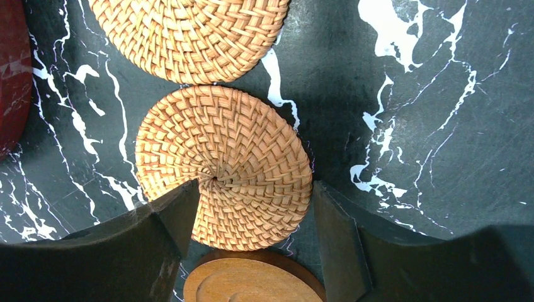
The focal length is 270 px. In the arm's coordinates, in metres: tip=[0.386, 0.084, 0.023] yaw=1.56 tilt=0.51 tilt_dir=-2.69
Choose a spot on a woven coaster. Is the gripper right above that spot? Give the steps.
Woven coaster: pixel (195, 41)
Going straight down, the gripper lands at: (254, 183)
Offset right in the image ≈ -0.027 m
Offset up in the image ≈ 0.073 m
Image right, in the arm's axes = (cos(yaw), sin(yaw)) = (cos(1.56), sin(1.56)) = (0.011, 1.000)
Image up, in the arm's axes = (-sin(yaw), cos(yaw)) = (-1.000, 0.011)
Move = offset right * image right + offset up * image up = -0.027 * (0.011, 1.000) + 0.073 * (-1.000, 0.011) = (-0.073, -0.026) m
New position = tip + move = (0.386, 0.084) + (-0.073, -0.026) = (0.313, 0.058) m
Distance to move = sqrt((-0.073)^2 + (-0.026)^2) = 0.077 m
Lined up (within 0.02 m)? 0.077 >= 0.02, so no
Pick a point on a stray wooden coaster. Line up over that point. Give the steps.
Stray wooden coaster: pixel (256, 276)
Going straight down, the gripper lands at: (254, 183)
Offset right in the image ≈ 0.000 m
Offset up in the image ≈ -0.073 m
Image right, in the arm's axes = (cos(yaw), sin(yaw)) = (cos(1.56), sin(1.56)) = (0.011, 1.000)
Image up, in the arm's axes = (-sin(yaw), cos(yaw)) = (-1.000, 0.011)
Move = offset right * image right + offset up * image up = 0.000 * (0.011, 1.000) + (-0.073) * (-1.000, 0.011) = (0.073, -0.001) m
New position = tip + move = (0.386, 0.084) + (0.073, -0.001) = (0.459, 0.083) m
Distance to move = sqrt(0.073^2 + (-0.001)^2) = 0.073 m
Lined up to begin with (within 0.02 m)? 0.073 >= 0.02, so no
